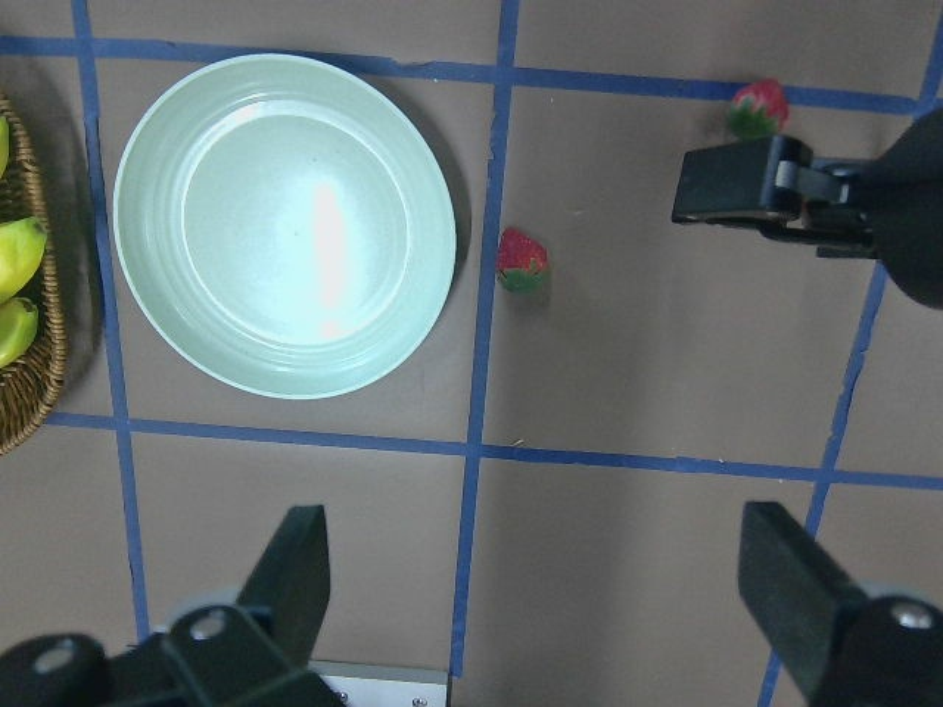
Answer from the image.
Distance from the end of the fingers to the plate at (286, 221), please.
roughly 30.5cm
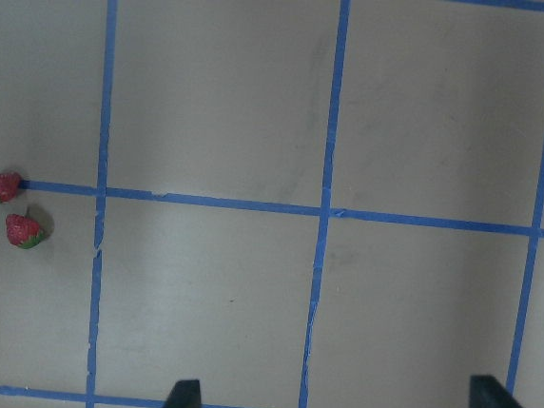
Distance from the end of the fingers to the strawberry at (24, 232), please.
roughly 41.7cm
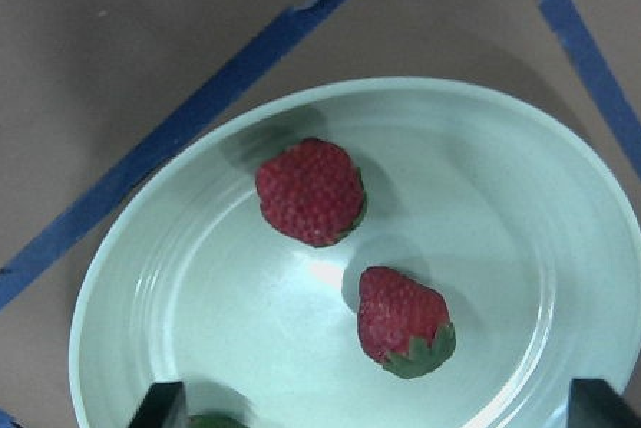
Distance from the end of the fingers to the plate at (494, 206), please.
roughly 9.4cm
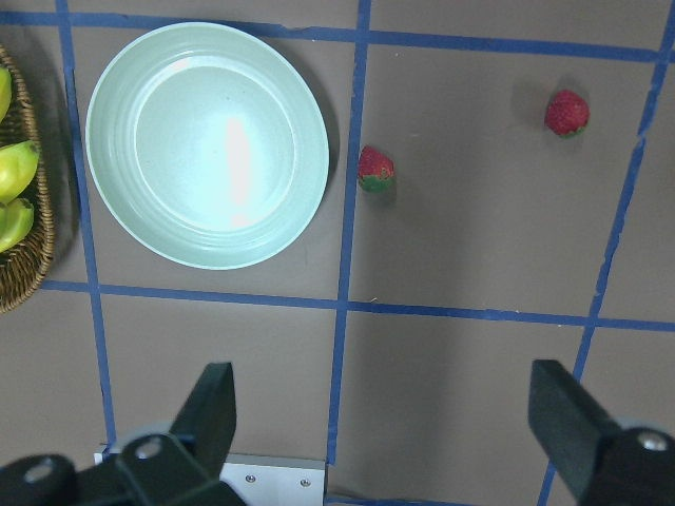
Distance from the end of the fingers to the strawberry at (567, 113), please.
roughly 30.2cm
